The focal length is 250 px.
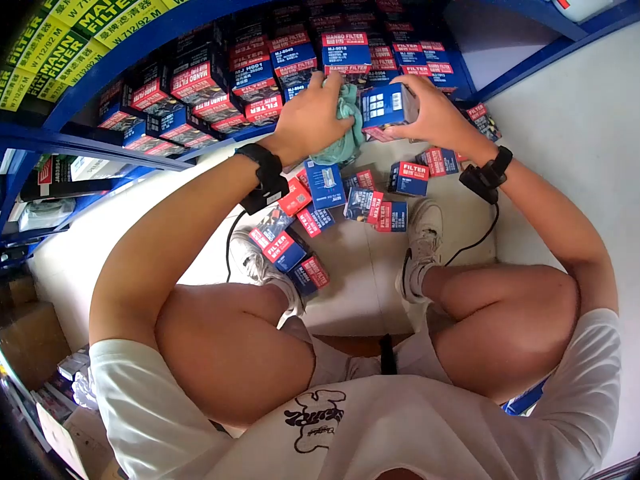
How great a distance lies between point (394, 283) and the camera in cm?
69.3

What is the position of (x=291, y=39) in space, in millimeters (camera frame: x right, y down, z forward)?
(-62, -362, 336)

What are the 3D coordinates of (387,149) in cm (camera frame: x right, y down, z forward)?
(18.2, -24.9, 62.7)

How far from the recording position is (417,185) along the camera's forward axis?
0.553m

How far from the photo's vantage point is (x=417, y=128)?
0.997 feet

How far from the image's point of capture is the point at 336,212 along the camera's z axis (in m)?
0.679

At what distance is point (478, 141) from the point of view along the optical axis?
258mm

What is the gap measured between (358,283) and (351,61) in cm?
56.3

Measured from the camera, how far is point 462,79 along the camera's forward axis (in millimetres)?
484

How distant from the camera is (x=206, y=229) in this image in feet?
0.761

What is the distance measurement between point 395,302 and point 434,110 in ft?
1.893

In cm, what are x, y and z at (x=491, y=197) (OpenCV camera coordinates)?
(25.8, -6.3, 30.3)

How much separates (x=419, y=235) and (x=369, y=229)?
0.142m

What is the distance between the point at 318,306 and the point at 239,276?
24.5cm

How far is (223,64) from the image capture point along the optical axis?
0.351 meters

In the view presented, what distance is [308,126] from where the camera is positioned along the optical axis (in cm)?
28.6
